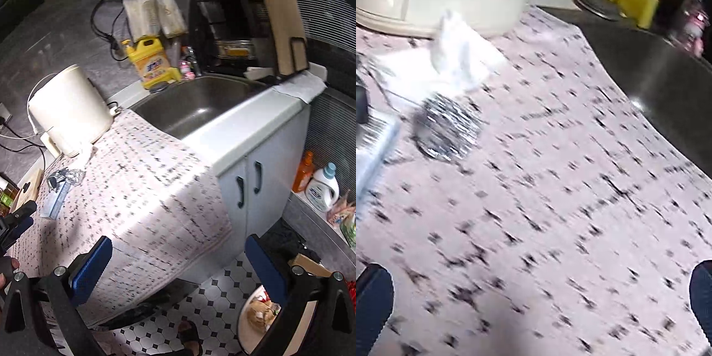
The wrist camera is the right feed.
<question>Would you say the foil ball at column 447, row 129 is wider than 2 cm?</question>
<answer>yes</answer>
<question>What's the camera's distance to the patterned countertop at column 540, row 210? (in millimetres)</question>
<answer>260 mm</answer>
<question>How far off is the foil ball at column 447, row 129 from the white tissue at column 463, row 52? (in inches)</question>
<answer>4.3 in</answer>
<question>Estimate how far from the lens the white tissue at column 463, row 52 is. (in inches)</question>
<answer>12.6 in</answer>
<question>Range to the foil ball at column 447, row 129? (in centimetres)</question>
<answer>24.1 cm</answer>
